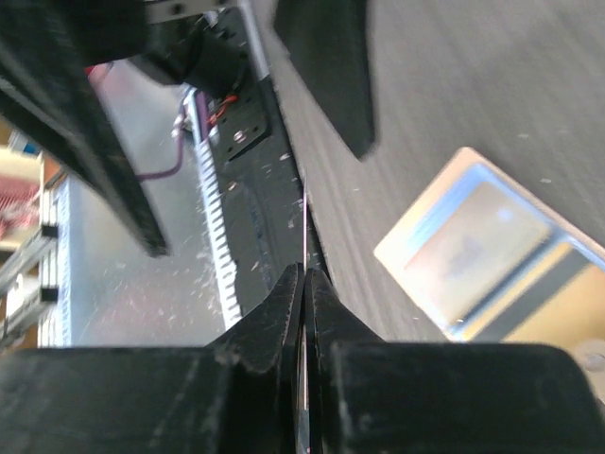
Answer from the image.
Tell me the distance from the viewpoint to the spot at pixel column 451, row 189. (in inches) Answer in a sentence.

Looking through the camera, the spot at pixel column 451, row 189 is about 11.2 in away.

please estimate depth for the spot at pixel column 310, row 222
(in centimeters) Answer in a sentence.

The spot at pixel column 310, row 222 lies at roughly 36.9 cm from the camera.

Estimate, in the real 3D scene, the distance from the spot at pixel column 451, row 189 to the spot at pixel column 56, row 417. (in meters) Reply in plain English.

Straight-line distance, the spot at pixel column 451, row 189 to the spot at pixel column 56, row 417: 0.284 m.

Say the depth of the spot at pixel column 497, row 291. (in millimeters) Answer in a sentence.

Looking through the camera, the spot at pixel column 497, row 291 is about 250 mm away.

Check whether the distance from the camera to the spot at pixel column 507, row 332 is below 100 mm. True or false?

False

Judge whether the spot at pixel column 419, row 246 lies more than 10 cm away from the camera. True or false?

True

